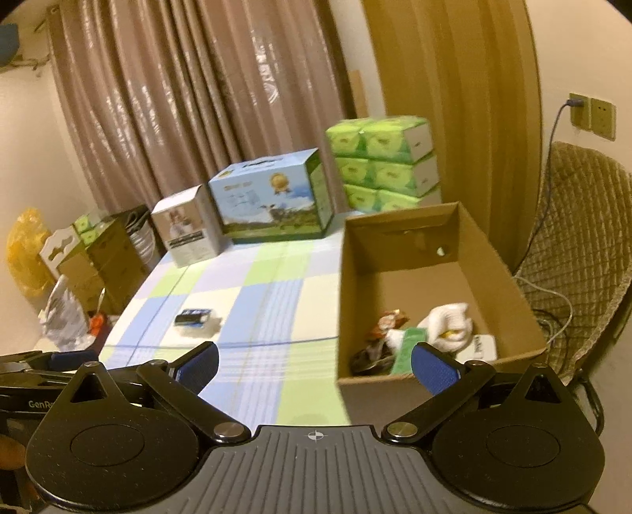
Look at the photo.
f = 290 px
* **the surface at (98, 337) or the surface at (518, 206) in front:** The surface at (518, 206)
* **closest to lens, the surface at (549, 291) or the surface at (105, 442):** The surface at (105, 442)
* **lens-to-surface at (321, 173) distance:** 28 inches
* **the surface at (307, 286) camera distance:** 23 inches
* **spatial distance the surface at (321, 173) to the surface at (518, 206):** 25 inches
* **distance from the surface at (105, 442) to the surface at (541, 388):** 5 inches
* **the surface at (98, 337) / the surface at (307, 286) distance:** 39 inches
